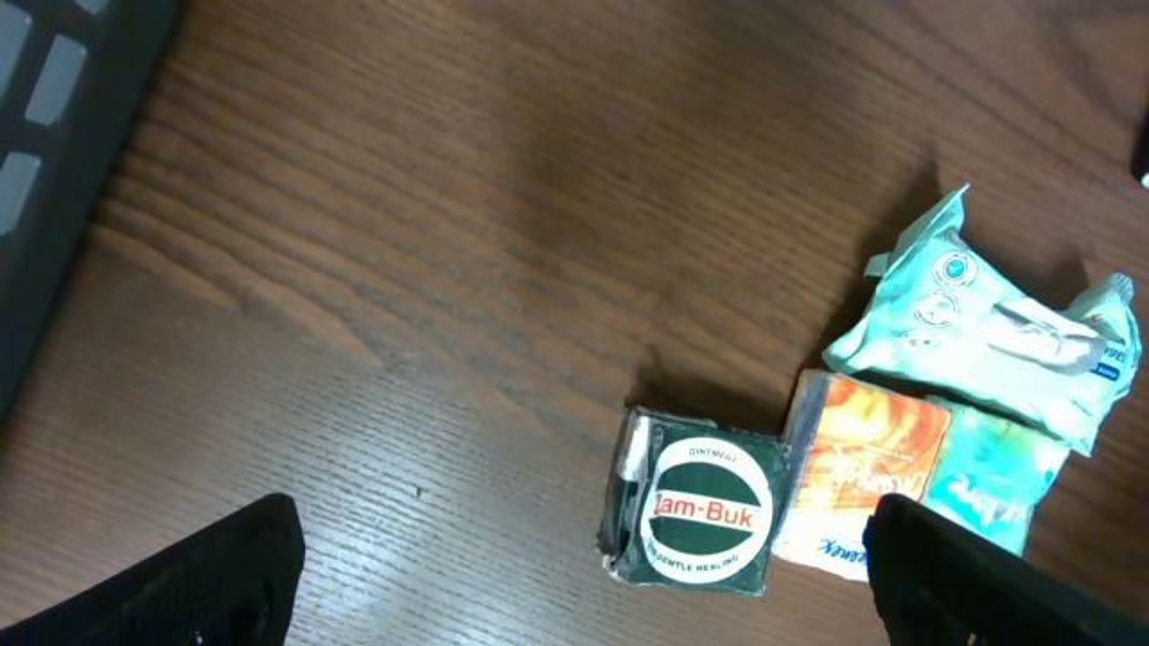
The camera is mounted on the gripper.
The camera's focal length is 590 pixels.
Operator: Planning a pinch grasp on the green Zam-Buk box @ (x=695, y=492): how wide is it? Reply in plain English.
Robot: It measures about 6.3 cm.
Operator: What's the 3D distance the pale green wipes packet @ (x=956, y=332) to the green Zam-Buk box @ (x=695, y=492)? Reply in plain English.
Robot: They're about 11.2 cm apart.
